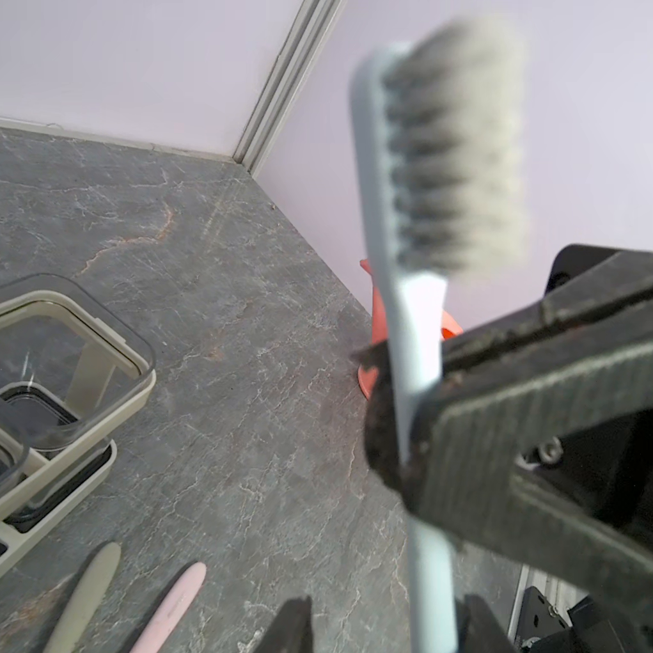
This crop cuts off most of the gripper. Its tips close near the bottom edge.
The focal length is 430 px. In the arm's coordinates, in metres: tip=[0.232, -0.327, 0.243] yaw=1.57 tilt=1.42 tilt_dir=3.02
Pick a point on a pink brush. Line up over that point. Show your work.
Pink brush: at (187, 587)
Where the gripper would land: below the image
Error right in the image ≈ 0.003 m
Error up in the image ≈ 0.100 m
Image right, in the arm's axes = (cos(yaw), sin(yaw)) = (cos(1.57), sin(1.57)) = (0.001, 1.000)
Image up, in the arm's axes = (-sin(yaw), cos(yaw)) = (-1.000, 0.001)
Move = error right · image right + error up · image up = 0.003 · (0.001, 1.000) + 0.100 · (-1.000, 0.001) = (-0.100, 0.003) m
Target = tip + move = (0.232, -0.327) + (-0.100, 0.003) = (0.132, -0.324) m
Length of the move = √((-0.100)² + 0.003²) = 0.100 m
Lined up before moving (within 0.02 m)? 0.100 ≥ 0.02, so no
